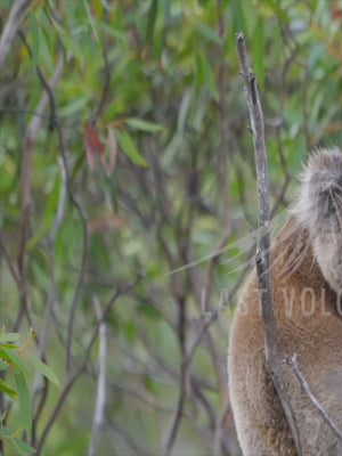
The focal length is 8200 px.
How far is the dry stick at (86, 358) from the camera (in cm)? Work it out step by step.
Edge pixels: (138, 274), (36, 452)
Actual span ~ 27.3 cm
Span in pixels = sqrt((138 - 36)**2 + (452 - 274)**2) = 205 px
Distance from the camera = focal length * actual span / span in pixels = 8200 * 27.3 / 205 = 1092.0 cm
